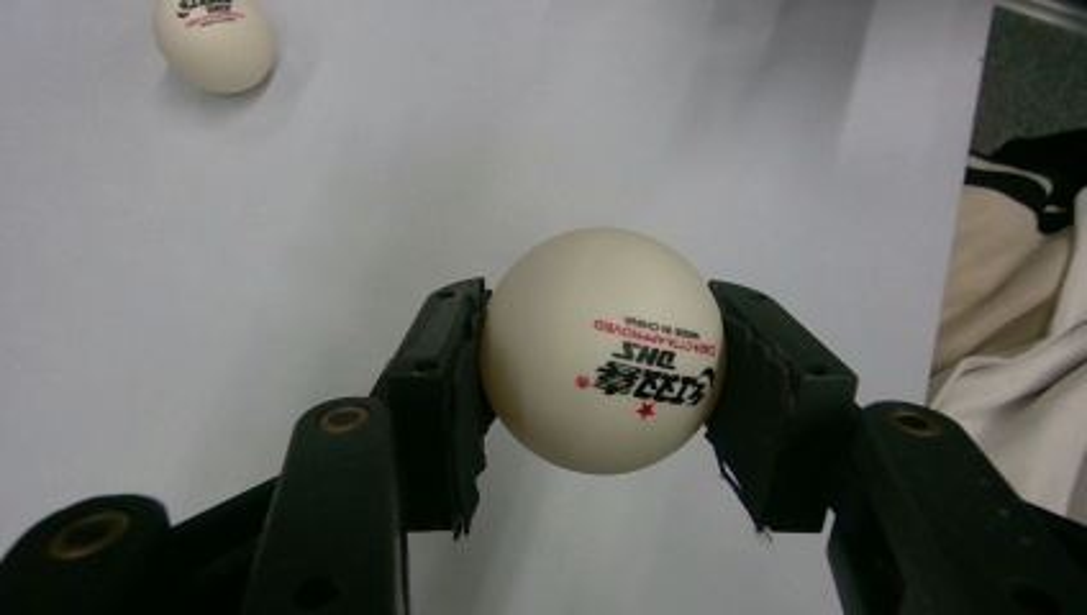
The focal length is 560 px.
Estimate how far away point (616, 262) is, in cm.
7.2
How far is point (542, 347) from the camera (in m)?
0.069
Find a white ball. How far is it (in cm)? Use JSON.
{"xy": [214, 32], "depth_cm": 19.5}
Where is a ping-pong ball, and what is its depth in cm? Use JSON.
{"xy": [601, 349], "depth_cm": 6.7}
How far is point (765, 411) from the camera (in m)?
0.074
